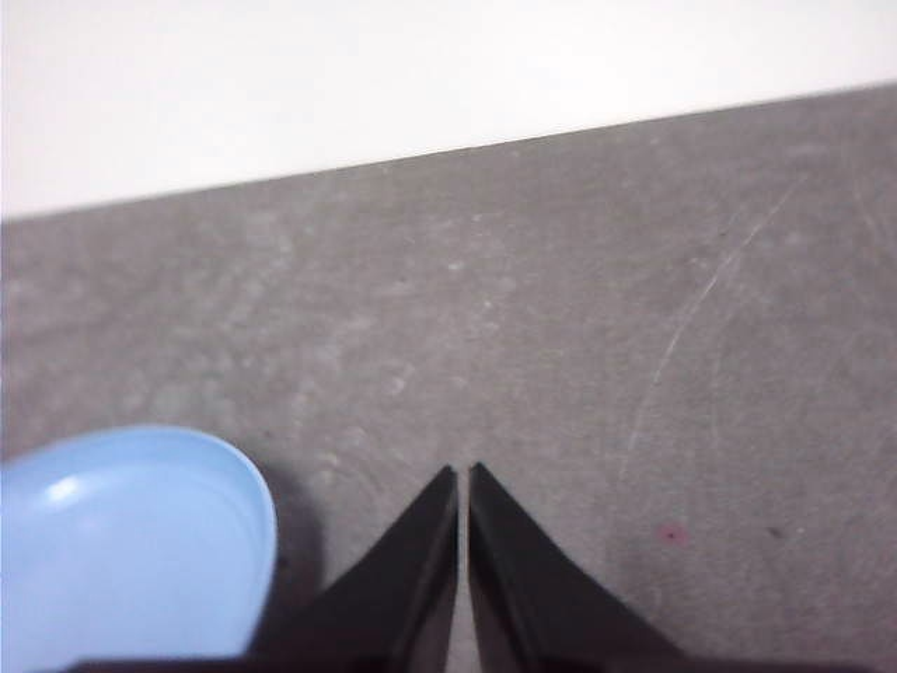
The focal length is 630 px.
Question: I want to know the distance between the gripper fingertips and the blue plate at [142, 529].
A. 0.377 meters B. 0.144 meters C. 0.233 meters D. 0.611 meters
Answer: C

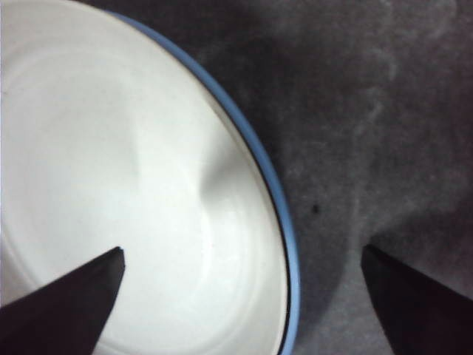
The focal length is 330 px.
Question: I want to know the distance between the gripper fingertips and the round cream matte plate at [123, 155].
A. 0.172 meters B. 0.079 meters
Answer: B

